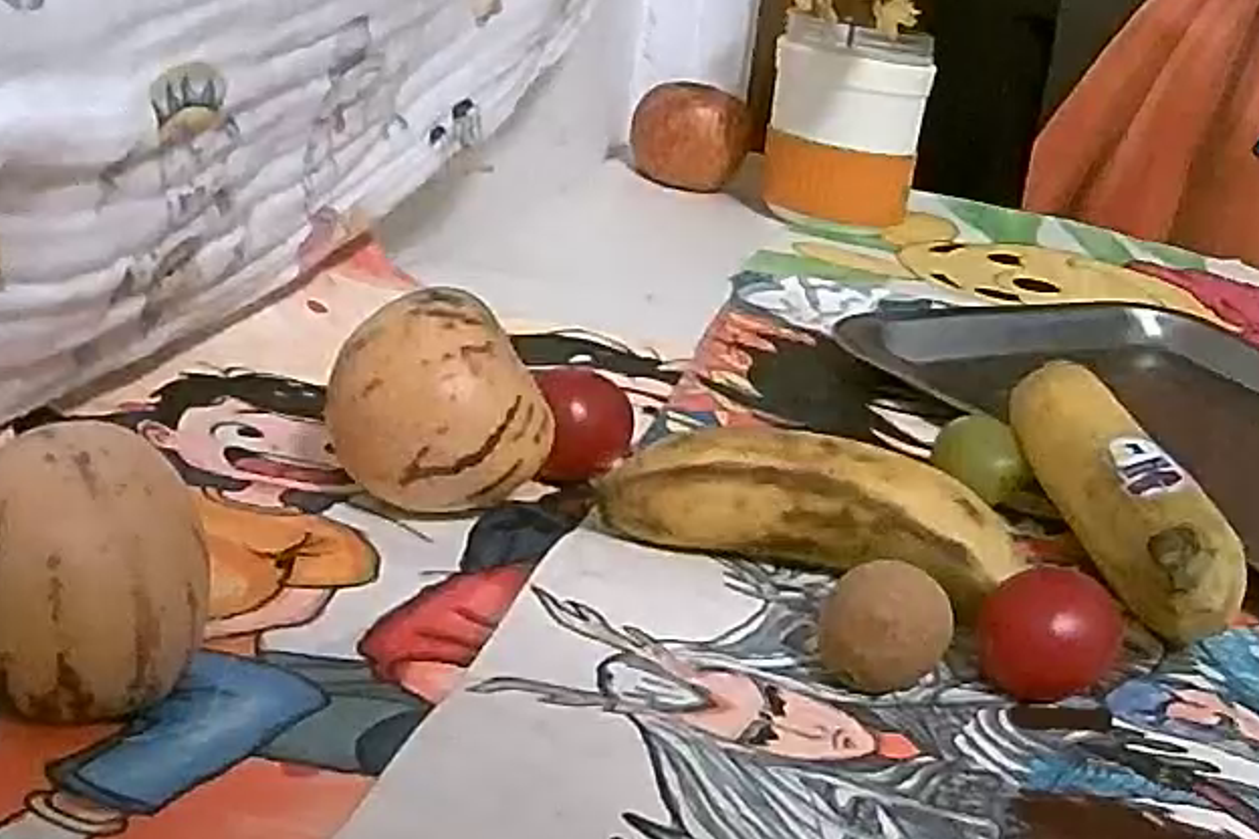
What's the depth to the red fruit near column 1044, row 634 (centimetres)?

30.5 cm

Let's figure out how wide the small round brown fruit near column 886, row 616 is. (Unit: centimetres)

2.7 cm

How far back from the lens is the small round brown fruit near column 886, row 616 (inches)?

11.8 in

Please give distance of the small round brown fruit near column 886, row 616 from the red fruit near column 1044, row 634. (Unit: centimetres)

3.6 cm

